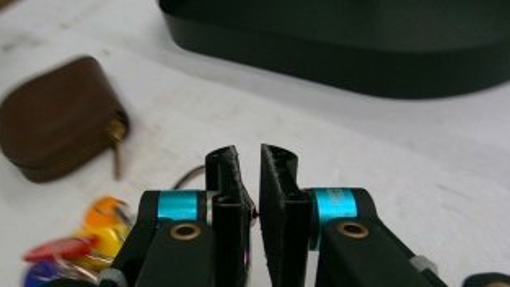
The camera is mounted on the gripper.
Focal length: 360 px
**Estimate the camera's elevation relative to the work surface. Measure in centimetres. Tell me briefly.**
It's 14.4 cm up.

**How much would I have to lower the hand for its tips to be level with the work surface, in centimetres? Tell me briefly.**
The drop is 5.3 cm.

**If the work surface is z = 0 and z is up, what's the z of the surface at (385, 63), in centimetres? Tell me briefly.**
Its height is 2.2 cm.

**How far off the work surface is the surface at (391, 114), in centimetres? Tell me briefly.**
Its height is 0.0 cm.

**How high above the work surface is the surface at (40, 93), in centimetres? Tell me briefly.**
It's 2.9 cm up.

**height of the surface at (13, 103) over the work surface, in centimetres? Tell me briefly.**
It's 2.8 cm up.

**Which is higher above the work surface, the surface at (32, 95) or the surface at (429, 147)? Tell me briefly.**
It's the surface at (32, 95).

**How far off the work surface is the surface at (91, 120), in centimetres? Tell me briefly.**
It's 2.5 cm up.

